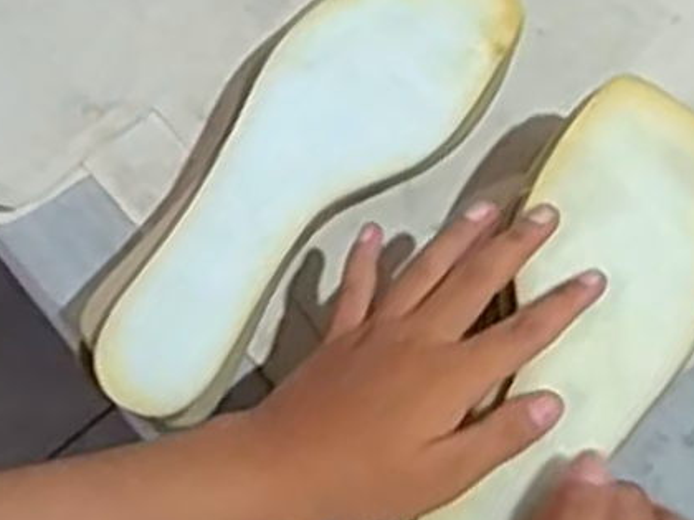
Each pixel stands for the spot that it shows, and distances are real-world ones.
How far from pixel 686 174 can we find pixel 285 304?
0.193m

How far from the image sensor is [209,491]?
47.0 cm

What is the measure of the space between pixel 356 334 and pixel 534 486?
0.299ft

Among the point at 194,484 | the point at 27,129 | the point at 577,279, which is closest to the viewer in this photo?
the point at 194,484

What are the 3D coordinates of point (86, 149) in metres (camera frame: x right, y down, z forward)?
(-0.124, -0.053, 0.619)

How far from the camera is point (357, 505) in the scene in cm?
48.3

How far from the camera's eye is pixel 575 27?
649 millimetres

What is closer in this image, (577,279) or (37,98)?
(577,279)

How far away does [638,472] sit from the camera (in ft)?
1.989

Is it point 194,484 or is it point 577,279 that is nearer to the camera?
point 194,484

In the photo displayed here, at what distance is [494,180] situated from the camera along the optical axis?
0.626 m

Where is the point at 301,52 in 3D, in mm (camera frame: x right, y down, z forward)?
(-20, -92, 572)

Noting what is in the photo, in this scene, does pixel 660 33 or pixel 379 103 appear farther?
pixel 660 33

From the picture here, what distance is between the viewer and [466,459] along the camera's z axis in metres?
0.496

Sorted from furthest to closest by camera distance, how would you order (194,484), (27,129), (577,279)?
1. (27,129)
2. (577,279)
3. (194,484)

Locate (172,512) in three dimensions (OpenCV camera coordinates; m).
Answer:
(-0.061, 0.088, 0.462)

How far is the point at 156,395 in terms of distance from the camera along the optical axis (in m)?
0.540

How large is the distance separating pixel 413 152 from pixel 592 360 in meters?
0.118

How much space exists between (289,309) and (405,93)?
11.9 cm

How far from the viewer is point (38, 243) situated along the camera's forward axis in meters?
0.612

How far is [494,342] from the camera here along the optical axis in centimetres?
51.4

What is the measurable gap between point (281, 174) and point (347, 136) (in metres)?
0.033

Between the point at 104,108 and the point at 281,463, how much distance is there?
0.223m
